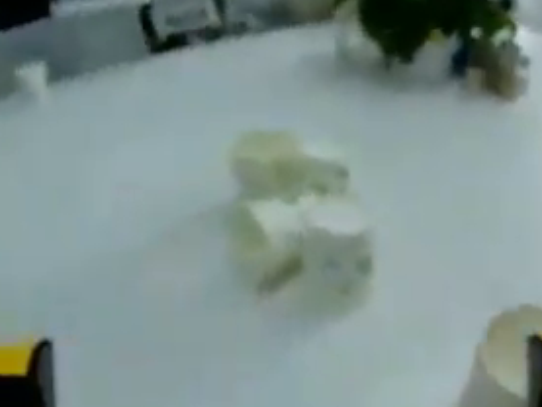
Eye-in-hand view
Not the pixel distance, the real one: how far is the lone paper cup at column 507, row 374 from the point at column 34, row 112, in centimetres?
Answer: About 99.3 cm apart.
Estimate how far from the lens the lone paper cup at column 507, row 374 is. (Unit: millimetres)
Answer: 196 mm or so.
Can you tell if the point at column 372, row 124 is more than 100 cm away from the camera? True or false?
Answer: False.
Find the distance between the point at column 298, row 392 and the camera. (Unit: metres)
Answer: Close to 0.301 m.
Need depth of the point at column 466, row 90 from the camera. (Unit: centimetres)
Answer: It's 86.2 cm away.
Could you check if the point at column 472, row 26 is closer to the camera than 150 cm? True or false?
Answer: True.
